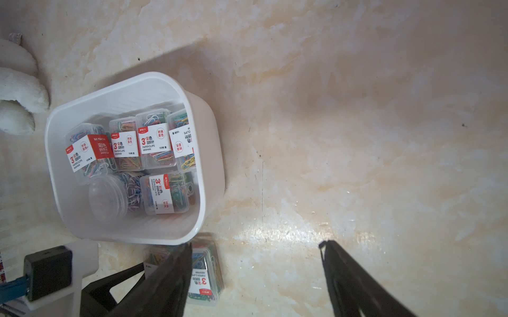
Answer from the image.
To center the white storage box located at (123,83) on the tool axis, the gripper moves 14 centimeters to the left and 7 centimeters up.
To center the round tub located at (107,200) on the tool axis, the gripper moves 19 centimeters to the left and 6 centimeters down.
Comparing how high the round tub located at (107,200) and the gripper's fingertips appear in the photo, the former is higher.
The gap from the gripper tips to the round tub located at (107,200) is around 24 centimeters.
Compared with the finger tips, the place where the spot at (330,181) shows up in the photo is higher.
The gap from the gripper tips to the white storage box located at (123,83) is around 21 centimeters.
